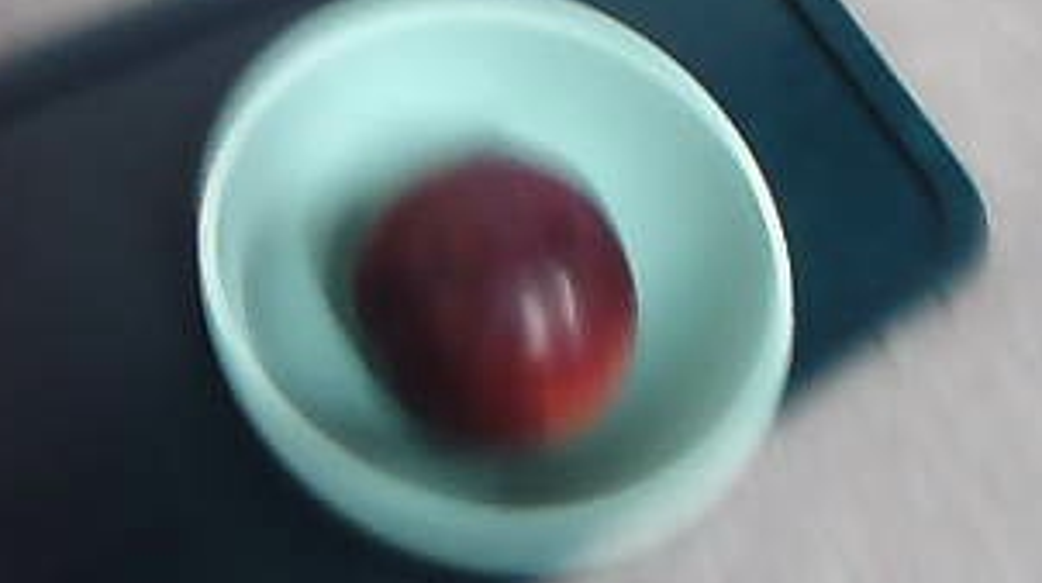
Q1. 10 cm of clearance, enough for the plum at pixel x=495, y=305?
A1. Yep

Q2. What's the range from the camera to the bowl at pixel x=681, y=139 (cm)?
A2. 35.9 cm or so.

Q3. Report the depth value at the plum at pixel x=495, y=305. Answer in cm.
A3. Maybe 32.3 cm.

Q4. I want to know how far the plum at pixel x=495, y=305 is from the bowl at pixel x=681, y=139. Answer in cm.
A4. About 6.4 cm apart.

